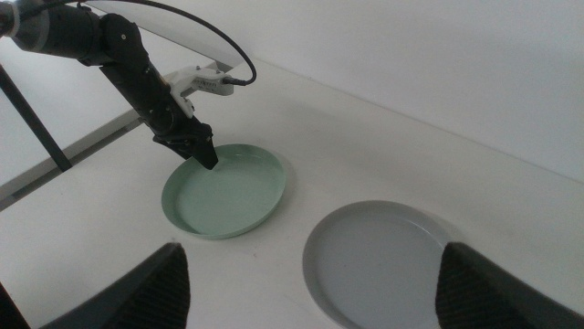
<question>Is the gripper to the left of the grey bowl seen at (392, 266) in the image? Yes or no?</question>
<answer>Yes.</answer>
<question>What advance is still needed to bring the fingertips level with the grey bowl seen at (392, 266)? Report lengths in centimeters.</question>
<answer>Around 33.0 cm to go.</answer>
